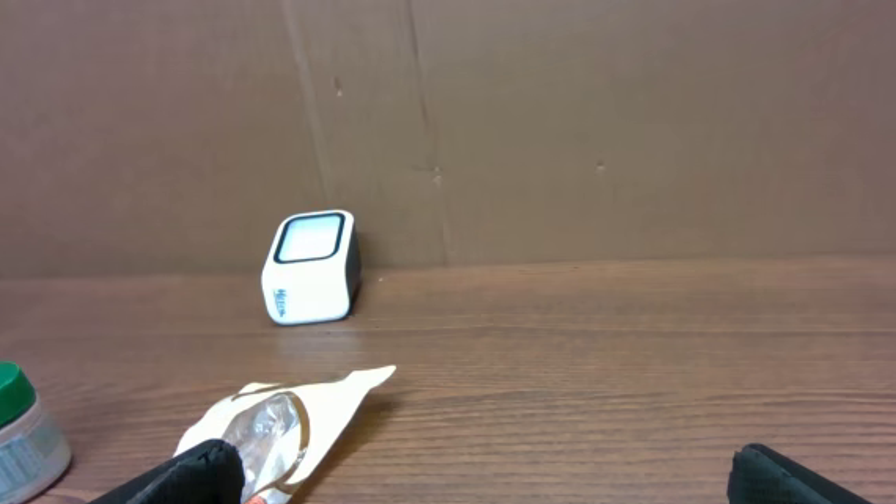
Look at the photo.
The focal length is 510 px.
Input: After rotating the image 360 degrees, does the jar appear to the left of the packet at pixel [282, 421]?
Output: yes
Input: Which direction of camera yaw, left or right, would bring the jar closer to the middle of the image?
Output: left
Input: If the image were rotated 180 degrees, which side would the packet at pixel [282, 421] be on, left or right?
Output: right
